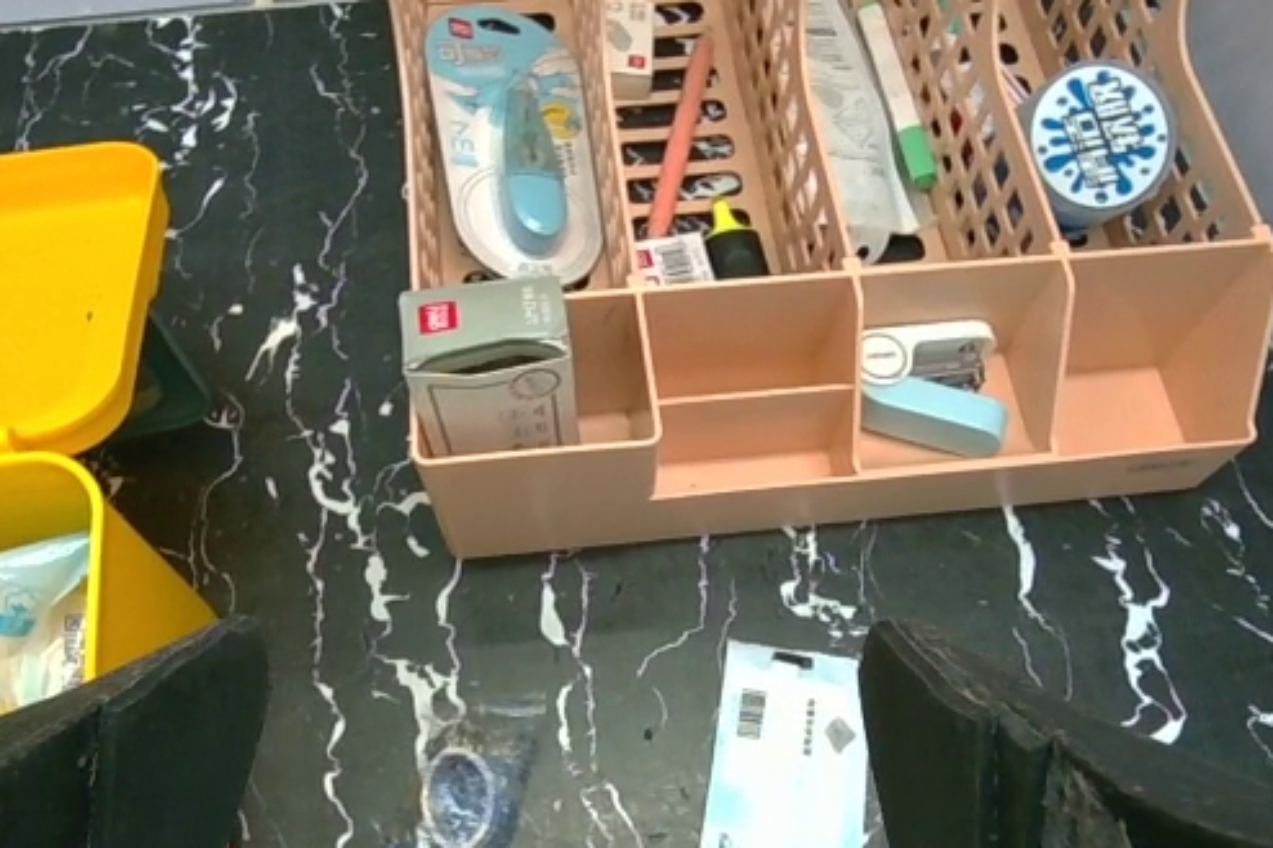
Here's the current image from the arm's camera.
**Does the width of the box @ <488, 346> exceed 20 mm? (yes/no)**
yes

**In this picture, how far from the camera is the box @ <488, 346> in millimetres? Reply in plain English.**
Roughly 322 mm from the viewpoint.

